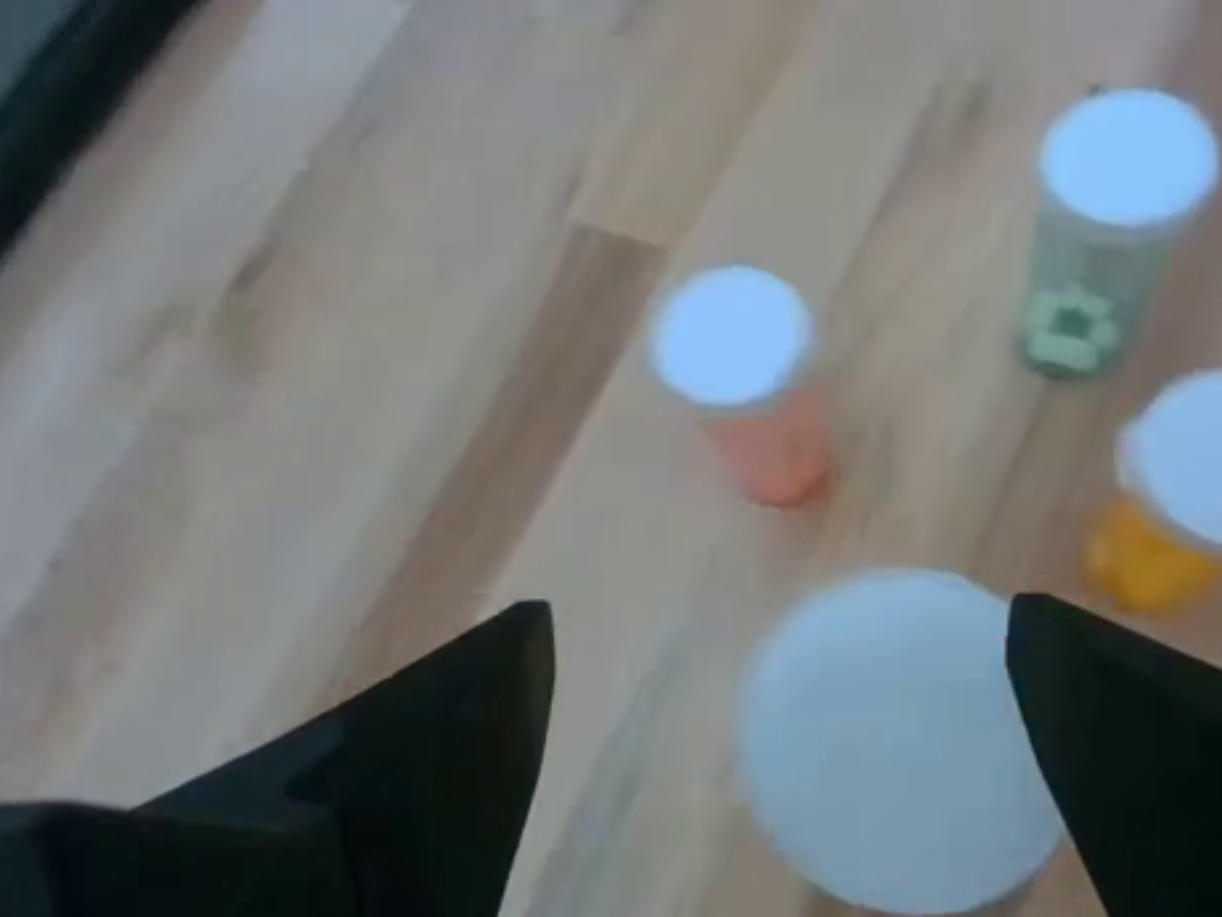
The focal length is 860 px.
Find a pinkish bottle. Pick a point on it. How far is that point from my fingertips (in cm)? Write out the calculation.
Where the fingertips would meet: pixel (776, 636), depth ≈ 11.0 cm
Pinkish bottle: pixel (732, 348), depth ≈ 14.3 cm
Forward = object depth - fingertip depth = 14.3 - 11.0 = 3.3 cm
Right of the fingertips ≈ -0.4 cm
Down from the fingertips ≈ -4.2 cm
Straight-line distance = √(forward² + right² + down²) = √(3.3² + (-0.4)² + (-4.2)²) = 5.4 cm
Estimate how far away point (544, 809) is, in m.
0.189
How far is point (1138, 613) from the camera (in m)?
0.172
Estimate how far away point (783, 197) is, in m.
0.224
